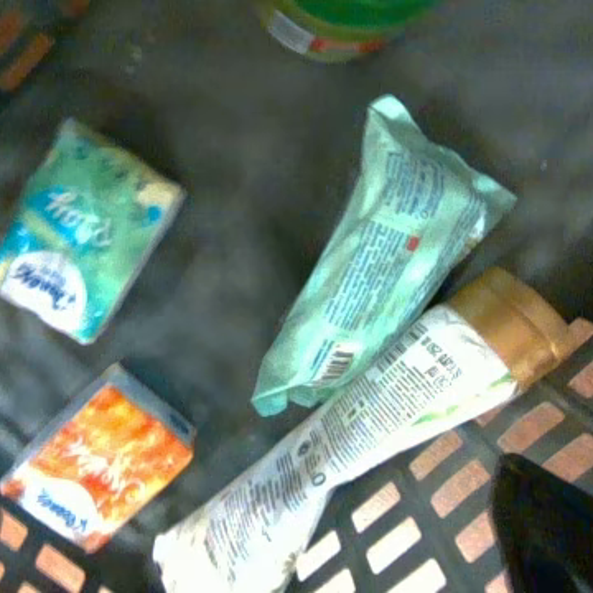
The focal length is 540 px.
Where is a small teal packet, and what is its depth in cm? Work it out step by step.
Position in the image: (99, 203)
Opposite edges: (33, 309), (128, 153)
Size in the image = sqrt((128 - 33)**2 + (309 - 153)**2) = 183 px
Real size ~ 7.3 cm
Distance = focal length * real size / size in the image = 540 * 7.3 / 183 = 21.5 cm
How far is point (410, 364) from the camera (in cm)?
21.2
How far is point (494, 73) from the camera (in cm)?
22.1
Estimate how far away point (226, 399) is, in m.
0.257
